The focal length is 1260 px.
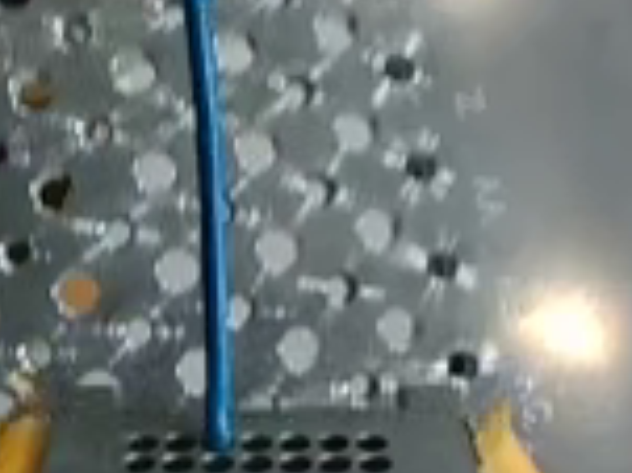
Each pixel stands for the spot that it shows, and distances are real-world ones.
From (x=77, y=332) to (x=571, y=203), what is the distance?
99mm

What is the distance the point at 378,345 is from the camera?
244mm

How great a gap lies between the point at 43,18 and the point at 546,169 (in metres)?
0.102

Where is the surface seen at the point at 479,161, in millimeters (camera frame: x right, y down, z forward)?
(32, -15, 249)

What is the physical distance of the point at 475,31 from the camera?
251mm

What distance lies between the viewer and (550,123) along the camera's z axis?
251mm

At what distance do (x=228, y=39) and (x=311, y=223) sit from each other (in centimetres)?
3.9

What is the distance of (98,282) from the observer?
0.239 metres

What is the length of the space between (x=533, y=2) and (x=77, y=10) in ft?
0.291

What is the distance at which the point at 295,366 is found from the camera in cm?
24.1

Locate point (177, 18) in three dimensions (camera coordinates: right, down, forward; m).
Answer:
(-0.027, -0.042, 0.243)

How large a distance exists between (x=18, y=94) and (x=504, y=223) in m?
0.097

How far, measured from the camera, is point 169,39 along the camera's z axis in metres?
0.243

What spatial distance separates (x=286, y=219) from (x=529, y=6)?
0.063 metres

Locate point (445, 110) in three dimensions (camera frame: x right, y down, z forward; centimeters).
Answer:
(2.5, -2.4, 24.9)

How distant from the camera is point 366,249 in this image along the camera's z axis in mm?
245

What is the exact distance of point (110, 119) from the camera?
241 mm

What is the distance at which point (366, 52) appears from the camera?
248mm
